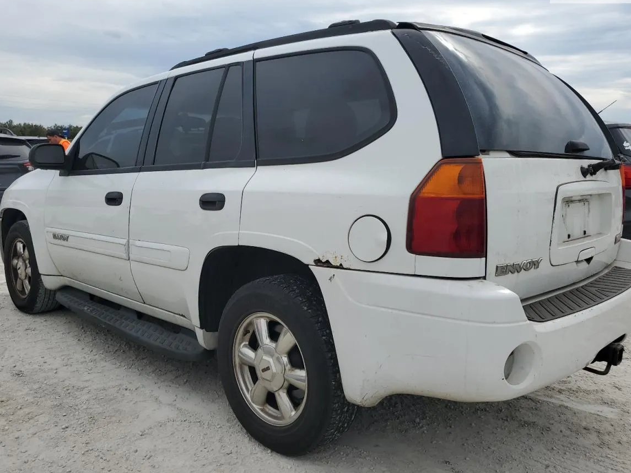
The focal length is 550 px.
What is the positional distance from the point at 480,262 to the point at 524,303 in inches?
13.7

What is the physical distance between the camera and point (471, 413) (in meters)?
2.93

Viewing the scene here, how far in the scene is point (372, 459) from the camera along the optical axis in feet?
8.19

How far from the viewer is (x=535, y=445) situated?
2.63 meters

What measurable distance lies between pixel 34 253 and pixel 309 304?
300 cm

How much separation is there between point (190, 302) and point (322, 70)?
4.36ft

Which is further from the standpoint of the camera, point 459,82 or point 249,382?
point 249,382

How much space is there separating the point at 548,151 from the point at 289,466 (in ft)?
5.80

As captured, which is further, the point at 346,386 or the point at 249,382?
the point at 249,382

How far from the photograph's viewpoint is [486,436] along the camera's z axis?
8.88ft

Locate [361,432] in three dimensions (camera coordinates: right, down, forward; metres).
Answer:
(0.23, 0.97, 2.74)

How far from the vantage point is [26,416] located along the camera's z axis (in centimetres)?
292

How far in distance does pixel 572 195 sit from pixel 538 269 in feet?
1.38

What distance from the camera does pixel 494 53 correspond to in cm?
257

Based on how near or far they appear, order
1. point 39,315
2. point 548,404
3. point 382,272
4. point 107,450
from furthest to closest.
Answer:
point 39,315, point 548,404, point 107,450, point 382,272

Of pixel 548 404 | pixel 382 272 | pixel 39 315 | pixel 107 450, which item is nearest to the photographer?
pixel 382 272

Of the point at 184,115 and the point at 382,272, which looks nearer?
the point at 382,272

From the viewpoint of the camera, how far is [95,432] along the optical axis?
2743mm

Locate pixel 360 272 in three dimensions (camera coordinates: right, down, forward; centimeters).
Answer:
(17, 13, 208)

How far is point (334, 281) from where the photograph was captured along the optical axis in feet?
7.08

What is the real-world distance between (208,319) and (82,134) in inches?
78.0

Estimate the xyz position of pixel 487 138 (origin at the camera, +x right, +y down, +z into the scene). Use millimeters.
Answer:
(641, -366, 2056)

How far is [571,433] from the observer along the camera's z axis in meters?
2.75
